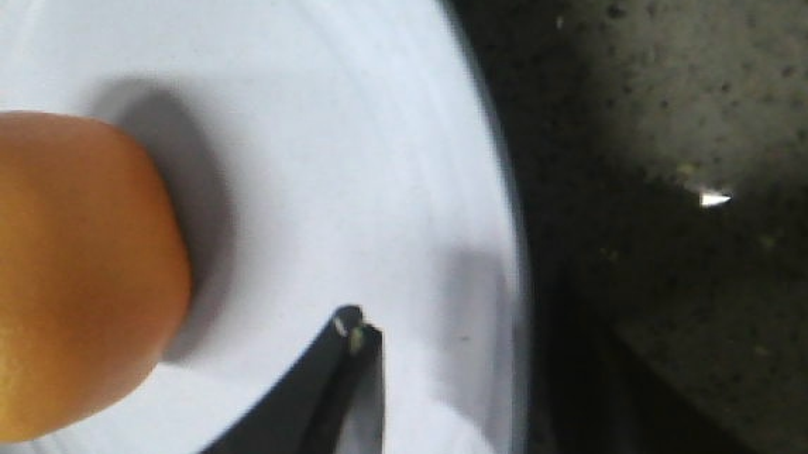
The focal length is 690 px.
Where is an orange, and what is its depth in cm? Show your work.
Location: (95, 275)
Endpoints: (95, 120), (95, 412)
Span in the image = 412 - 120 = 292 px
Actual span ≈ 6.6 cm
Distance from the camera = focal length * actual span / span in the image = 690 * 6.6 / 292 = 15.6 cm
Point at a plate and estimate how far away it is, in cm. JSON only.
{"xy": [227, 0], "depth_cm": 16.1}
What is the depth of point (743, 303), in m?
0.116
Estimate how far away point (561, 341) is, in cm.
9.9
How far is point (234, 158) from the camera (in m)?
0.164
